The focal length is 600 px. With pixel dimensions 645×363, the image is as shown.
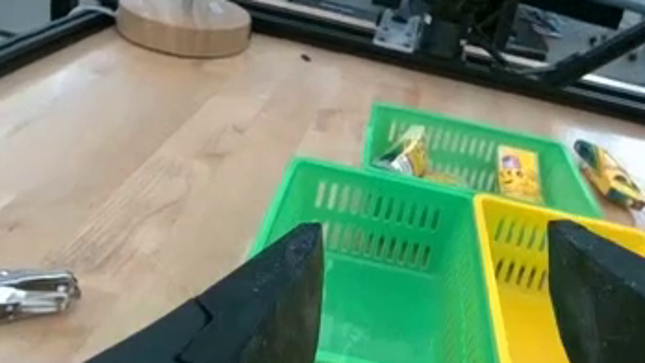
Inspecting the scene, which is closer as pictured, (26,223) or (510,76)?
(26,223)

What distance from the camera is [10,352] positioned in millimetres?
280

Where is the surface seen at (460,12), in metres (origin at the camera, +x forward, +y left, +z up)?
(0.692, -0.165, 0.202)

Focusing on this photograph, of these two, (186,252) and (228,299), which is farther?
(186,252)

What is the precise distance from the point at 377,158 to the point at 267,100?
15.8cm

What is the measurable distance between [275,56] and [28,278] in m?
0.438

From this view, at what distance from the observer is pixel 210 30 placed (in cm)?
63.0

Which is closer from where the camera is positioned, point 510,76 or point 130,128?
point 130,128

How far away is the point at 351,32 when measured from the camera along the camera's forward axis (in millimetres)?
778

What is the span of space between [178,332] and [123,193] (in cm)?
34.9

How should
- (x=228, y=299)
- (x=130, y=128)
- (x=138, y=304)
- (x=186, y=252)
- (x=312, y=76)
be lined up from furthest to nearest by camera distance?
1. (x=312, y=76)
2. (x=130, y=128)
3. (x=186, y=252)
4. (x=138, y=304)
5. (x=228, y=299)

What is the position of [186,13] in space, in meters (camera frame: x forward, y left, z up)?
(0.656, 0.147, 0.183)

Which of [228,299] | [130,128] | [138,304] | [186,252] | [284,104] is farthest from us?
[284,104]

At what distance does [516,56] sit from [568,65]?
0.338ft

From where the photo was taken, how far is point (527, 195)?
1.358 feet

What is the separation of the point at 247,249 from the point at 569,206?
21.2cm

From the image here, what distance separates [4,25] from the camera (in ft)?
9.269

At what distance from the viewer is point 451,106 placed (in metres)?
0.642

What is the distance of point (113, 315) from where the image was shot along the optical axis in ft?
1.012

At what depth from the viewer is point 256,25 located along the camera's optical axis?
75.2 centimetres

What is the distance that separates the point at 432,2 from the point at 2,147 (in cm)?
48.3

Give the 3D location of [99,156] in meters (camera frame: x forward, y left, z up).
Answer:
(0.437, 0.156, 0.019)

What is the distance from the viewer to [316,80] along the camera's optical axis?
64.2cm
